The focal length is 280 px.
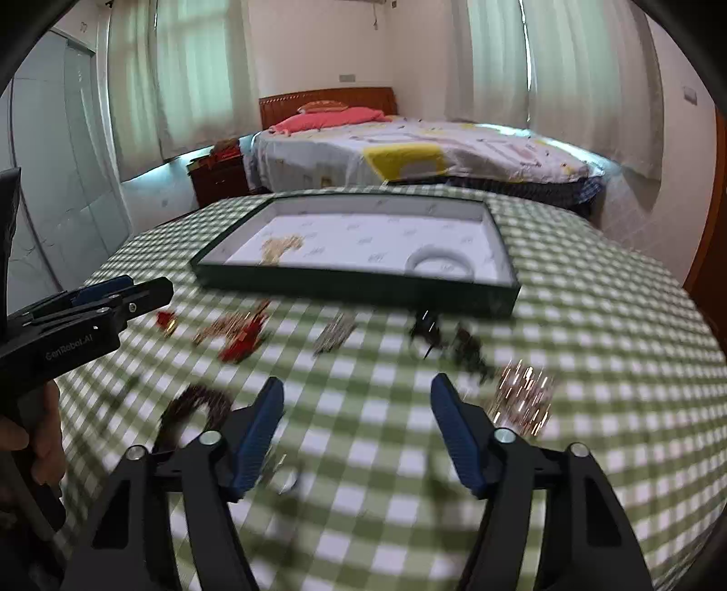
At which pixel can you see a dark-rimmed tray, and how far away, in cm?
[355, 289], 23.3 cm

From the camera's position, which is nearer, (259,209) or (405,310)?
(405,310)

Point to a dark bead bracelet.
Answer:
[193, 407]

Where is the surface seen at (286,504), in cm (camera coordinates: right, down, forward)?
(-3.8, 10.4, 12.1)

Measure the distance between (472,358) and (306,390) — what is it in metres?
0.115

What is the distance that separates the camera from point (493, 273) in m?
0.261

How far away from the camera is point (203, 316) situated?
252mm

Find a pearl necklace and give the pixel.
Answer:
(280, 248)

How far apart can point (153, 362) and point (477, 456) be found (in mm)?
264

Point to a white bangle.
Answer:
[439, 264]

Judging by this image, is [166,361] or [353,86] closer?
[166,361]

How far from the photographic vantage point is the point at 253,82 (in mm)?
1644

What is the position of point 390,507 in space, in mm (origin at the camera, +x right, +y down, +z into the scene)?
(18, 101, 117)

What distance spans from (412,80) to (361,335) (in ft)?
9.423

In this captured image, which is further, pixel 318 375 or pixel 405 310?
pixel 405 310

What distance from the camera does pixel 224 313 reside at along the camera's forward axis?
0.251 metres

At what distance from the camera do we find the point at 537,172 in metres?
0.765

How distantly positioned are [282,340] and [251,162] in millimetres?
2509

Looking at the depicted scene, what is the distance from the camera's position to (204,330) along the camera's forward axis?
0.764 feet

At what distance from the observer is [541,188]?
2.628 feet

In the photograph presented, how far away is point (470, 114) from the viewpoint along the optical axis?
1.535m
